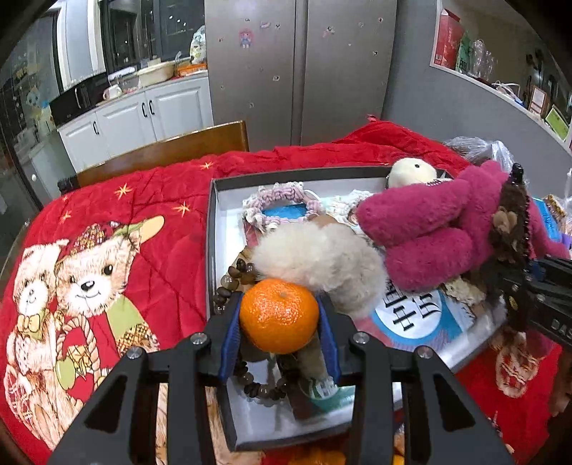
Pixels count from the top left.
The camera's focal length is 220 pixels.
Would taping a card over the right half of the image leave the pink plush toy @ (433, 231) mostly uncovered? no
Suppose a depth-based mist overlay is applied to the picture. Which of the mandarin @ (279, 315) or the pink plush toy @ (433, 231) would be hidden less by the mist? the mandarin
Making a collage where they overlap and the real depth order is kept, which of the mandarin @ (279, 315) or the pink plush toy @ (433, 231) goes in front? the mandarin
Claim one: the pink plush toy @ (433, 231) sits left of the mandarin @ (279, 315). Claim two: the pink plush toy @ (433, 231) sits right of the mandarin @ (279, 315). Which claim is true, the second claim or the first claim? the second claim
